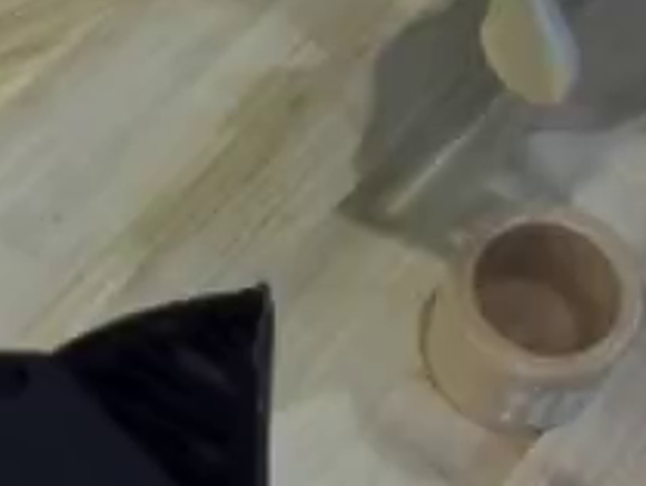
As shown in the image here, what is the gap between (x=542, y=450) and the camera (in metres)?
0.376

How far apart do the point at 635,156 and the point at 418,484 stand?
0.150m

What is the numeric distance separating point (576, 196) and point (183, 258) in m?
0.145

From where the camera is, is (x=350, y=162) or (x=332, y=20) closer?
(x=350, y=162)

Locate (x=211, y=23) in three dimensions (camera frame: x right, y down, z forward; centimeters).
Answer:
(-4.4, -8.7, 44.3)

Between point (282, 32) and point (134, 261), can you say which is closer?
point (134, 261)

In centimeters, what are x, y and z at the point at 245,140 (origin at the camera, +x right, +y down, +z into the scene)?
(-2.9, -3.8, 42.1)

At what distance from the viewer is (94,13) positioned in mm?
442

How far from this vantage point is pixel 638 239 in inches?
16.14

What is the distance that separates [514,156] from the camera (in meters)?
0.422

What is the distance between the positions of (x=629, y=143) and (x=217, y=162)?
15.4 centimetres

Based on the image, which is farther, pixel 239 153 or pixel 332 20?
pixel 332 20

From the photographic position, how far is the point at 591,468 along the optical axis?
14.72 inches

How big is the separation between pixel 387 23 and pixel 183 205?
112 mm

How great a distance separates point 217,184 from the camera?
16.23 inches

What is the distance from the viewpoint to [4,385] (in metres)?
0.139

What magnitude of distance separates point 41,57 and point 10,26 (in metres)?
0.020

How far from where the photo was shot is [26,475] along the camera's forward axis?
0.414ft

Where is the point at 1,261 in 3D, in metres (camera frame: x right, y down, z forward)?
(-0.115, 0.007, 0.396)

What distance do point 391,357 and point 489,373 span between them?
5.7 centimetres

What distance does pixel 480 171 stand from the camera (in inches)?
16.51
